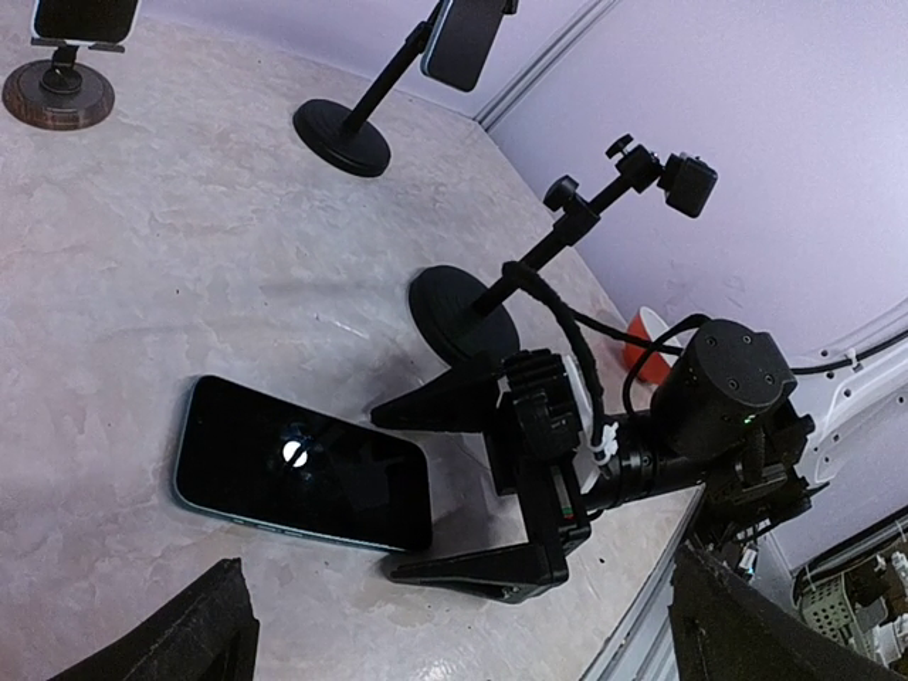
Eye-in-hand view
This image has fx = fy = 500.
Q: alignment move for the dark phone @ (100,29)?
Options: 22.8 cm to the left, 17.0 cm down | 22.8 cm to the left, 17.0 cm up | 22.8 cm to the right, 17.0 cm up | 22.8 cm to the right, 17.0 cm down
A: 22.8 cm to the left, 17.0 cm up
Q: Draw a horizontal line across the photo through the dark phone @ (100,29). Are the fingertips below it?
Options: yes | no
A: yes
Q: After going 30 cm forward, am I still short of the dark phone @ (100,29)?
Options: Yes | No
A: No
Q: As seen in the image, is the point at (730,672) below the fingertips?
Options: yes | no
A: yes
